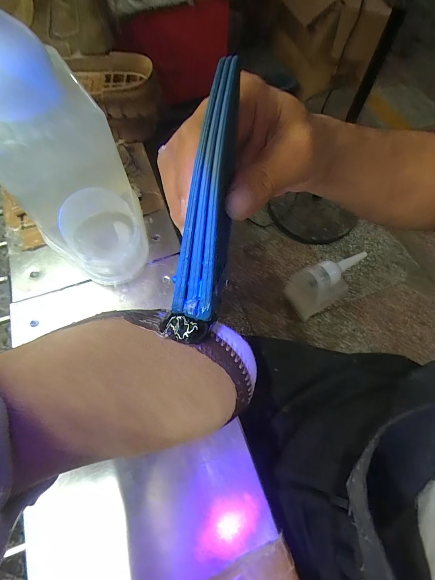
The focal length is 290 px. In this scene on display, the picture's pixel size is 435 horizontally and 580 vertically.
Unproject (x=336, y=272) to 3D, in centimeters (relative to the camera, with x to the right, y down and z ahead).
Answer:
(39.0, -5.9, 94.6)

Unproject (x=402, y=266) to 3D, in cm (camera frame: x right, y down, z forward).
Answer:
(73.7, -9.5, 114.8)

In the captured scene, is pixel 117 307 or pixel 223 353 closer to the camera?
pixel 223 353

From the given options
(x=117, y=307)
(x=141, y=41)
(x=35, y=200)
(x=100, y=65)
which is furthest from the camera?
(x=141, y=41)

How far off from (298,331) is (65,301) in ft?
2.864

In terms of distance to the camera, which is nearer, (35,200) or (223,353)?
(223,353)

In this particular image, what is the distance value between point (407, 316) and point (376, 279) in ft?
0.584

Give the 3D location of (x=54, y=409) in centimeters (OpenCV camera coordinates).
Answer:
(-8.8, 6.4, 15.5)

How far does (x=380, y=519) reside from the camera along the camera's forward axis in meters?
0.224

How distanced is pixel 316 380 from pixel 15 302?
443mm

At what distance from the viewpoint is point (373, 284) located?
1.151 m

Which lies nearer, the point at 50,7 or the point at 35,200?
the point at 35,200

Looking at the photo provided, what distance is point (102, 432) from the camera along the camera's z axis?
0.164 meters

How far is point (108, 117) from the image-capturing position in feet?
1.545

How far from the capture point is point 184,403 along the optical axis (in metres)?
0.163

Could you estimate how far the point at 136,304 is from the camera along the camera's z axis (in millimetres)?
402

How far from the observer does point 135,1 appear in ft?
3.152

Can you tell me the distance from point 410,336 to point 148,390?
1.180 metres

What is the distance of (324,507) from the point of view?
300mm

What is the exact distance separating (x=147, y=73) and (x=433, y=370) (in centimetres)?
56.0

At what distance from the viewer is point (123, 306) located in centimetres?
40.1

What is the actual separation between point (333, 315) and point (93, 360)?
1075 mm

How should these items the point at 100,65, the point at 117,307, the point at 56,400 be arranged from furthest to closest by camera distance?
the point at 100,65, the point at 117,307, the point at 56,400
